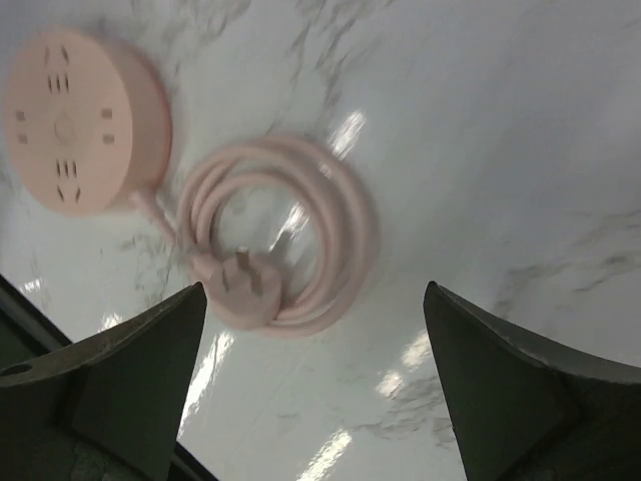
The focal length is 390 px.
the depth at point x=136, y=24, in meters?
~0.221 meters.
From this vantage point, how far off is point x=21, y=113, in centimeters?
~22.4 centimeters.
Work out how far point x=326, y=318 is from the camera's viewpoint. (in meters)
~0.211 meters.
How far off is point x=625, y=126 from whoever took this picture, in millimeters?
~152 millimeters.
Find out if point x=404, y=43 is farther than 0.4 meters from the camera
Nope.
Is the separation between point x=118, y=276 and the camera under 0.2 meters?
Nope.
